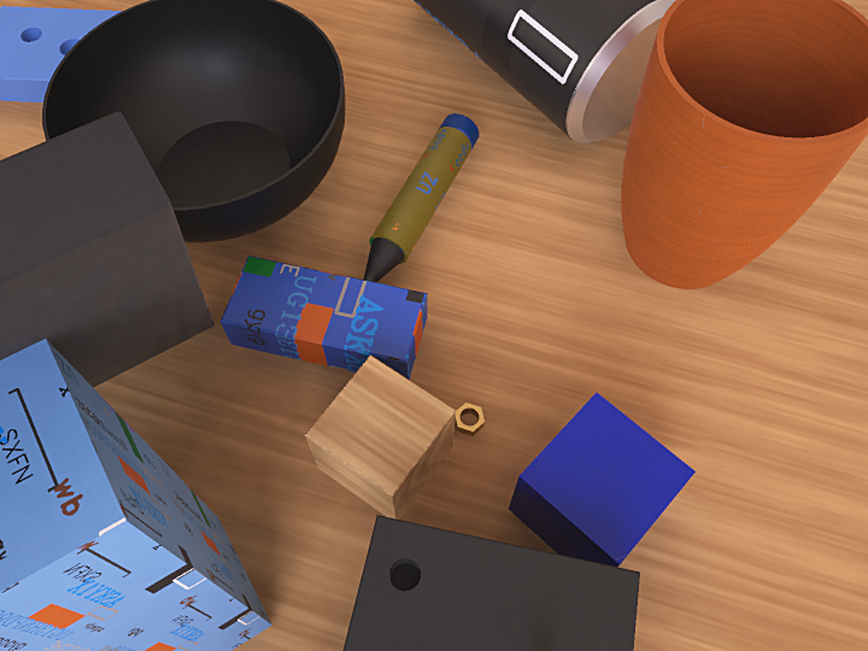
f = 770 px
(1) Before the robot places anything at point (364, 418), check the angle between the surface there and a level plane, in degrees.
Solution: 0°
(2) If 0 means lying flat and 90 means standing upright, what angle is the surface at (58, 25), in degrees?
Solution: 0°
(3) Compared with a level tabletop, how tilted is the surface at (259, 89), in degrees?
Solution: 43°
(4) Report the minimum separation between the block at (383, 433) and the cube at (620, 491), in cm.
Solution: 2.8 cm
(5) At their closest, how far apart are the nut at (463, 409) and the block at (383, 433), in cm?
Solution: 0.5 cm
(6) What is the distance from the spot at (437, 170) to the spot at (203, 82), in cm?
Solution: 11.2 cm
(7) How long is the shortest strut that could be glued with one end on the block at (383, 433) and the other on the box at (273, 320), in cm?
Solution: 0.6 cm
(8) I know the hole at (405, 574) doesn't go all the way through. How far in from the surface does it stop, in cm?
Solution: 0.6 cm
